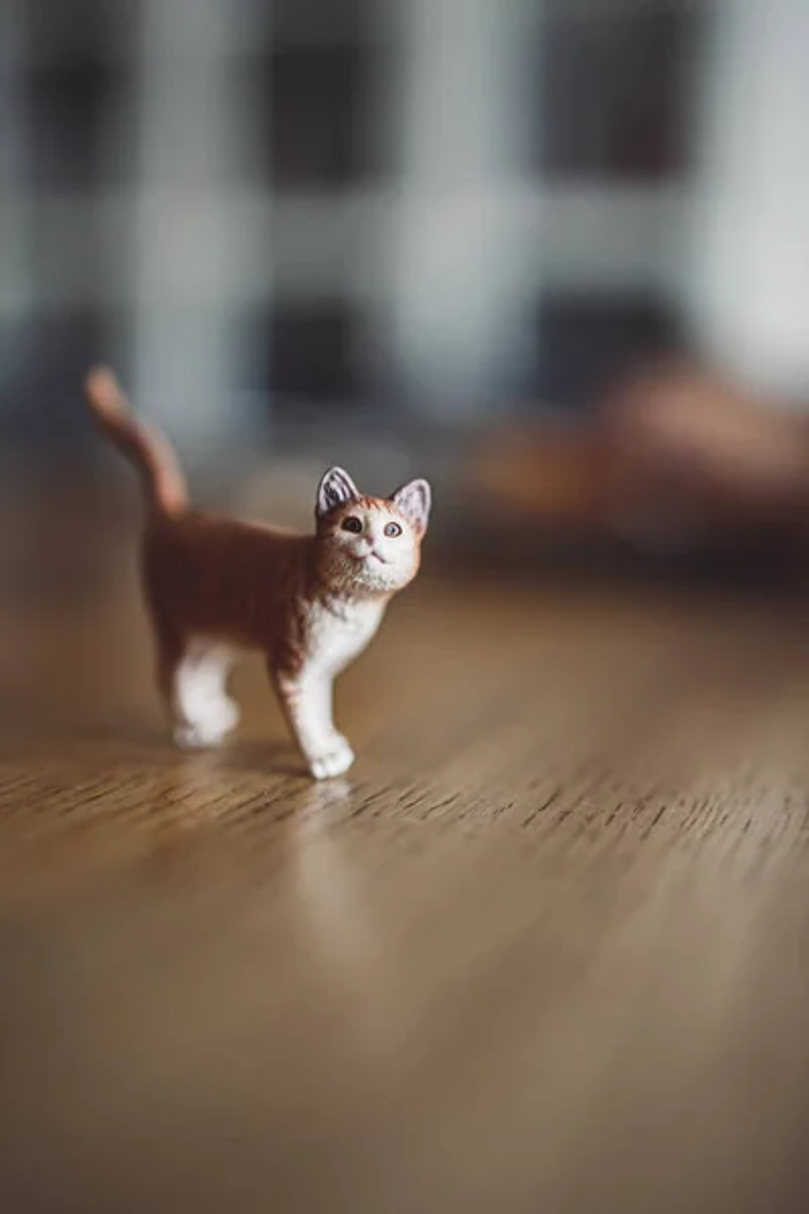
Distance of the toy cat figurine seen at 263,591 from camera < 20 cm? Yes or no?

no

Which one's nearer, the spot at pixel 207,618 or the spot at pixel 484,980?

Weighing the spot at pixel 207,618 against the spot at pixel 484,980 for camera distance, the nearer is the spot at pixel 484,980.

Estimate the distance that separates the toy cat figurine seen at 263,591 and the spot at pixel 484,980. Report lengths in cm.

The vector from the toy cat figurine seen at 263,591 to the spot at pixel 484,980 has a length of 8.8 cm.

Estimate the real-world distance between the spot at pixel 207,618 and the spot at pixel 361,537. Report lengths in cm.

A straight line from the spot at pixel 207,618 to the spot at pixel 361,537 would be 3.1 cm long.

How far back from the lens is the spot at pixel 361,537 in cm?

Measured from the camera, the spot at pixel 361,537 is 25.3 cm away.

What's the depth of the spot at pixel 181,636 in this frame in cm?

The spot at pixel 181,636 appears at a camera distance of 28.1 cm.

